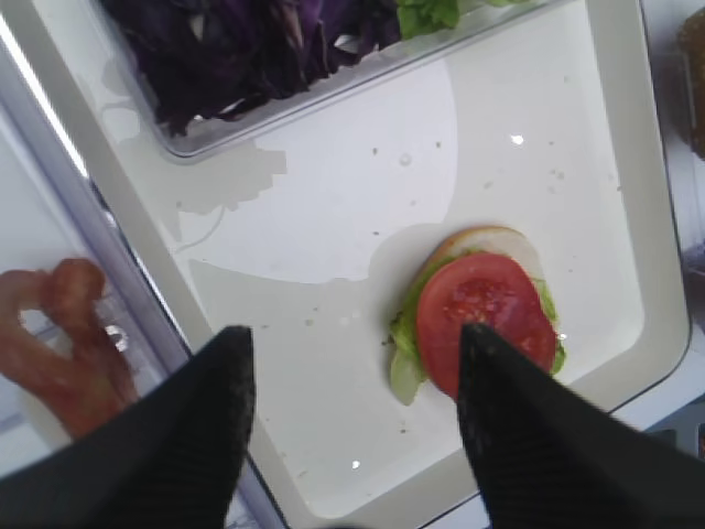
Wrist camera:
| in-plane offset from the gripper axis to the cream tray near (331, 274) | Left: 1.1 cm, down: 4.2 cm |
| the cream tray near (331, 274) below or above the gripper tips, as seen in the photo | Above |
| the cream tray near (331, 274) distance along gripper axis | 13.5 cm |
